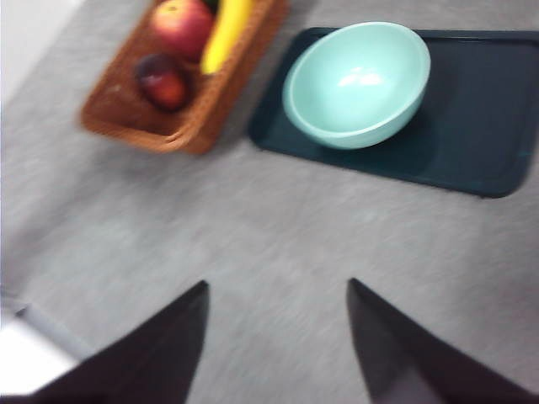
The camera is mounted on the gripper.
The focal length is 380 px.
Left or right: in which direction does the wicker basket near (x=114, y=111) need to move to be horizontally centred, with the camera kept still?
Right

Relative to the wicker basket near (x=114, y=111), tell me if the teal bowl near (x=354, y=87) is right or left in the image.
Right

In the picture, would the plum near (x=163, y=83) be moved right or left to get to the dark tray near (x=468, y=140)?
Right

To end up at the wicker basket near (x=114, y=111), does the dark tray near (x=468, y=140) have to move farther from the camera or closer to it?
Farther

